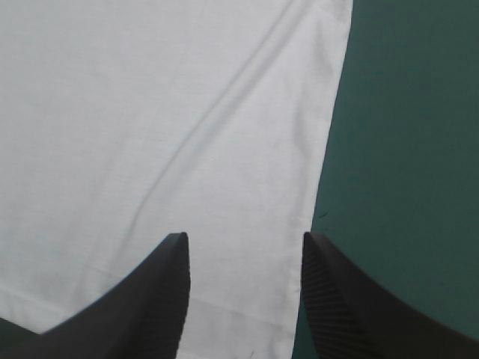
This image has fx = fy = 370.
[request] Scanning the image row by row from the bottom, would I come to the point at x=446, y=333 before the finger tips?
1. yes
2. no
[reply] 1
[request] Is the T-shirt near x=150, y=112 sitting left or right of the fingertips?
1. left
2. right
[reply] 1
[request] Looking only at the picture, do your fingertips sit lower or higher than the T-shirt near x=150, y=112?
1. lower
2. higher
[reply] 1
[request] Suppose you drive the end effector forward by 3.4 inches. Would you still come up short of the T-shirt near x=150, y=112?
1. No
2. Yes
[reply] 2
